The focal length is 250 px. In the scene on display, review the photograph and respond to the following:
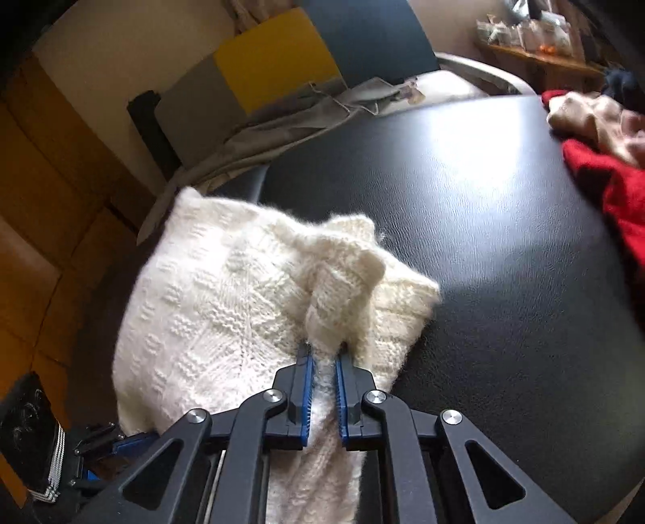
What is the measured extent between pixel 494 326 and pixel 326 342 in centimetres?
11.8

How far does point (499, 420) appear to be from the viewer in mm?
103

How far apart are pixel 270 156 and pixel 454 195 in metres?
0.604

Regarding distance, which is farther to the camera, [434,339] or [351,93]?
[351,93]

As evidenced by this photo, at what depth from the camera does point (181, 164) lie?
3.112ft

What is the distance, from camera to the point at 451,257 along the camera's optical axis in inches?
6.92

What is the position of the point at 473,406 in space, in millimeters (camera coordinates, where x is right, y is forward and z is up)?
(93, 116, -76)

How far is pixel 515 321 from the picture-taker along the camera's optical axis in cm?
12.9

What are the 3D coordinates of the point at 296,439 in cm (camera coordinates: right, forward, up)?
(-0.7, 6.3, -4.7)

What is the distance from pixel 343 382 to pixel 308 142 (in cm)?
43.3

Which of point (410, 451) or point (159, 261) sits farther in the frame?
point (159, 261)

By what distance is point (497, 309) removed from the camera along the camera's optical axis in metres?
0.140

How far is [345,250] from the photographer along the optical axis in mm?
112

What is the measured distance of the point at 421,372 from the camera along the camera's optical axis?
14.3 cm

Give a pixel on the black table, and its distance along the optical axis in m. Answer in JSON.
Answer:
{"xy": [464, 194], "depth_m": 0.201}

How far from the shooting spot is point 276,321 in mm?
118

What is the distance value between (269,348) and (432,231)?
0.164m

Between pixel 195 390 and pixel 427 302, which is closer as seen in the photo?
pixel 195 390

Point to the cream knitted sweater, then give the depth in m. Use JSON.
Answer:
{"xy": [226, 315], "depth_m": 0.123}
